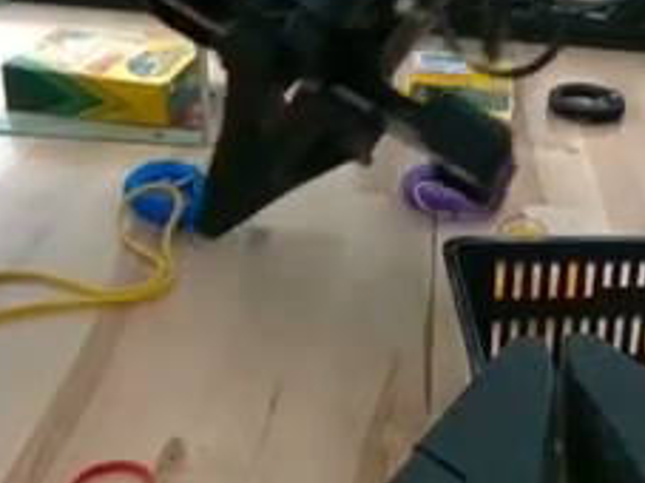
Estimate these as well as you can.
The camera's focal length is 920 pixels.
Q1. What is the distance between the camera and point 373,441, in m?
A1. 0.324

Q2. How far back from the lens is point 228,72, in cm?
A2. 39.8

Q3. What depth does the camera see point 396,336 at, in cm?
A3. 37.9

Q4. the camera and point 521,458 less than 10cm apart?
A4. yep

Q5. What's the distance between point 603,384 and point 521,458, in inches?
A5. 0.8

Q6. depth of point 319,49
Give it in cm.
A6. 38.6

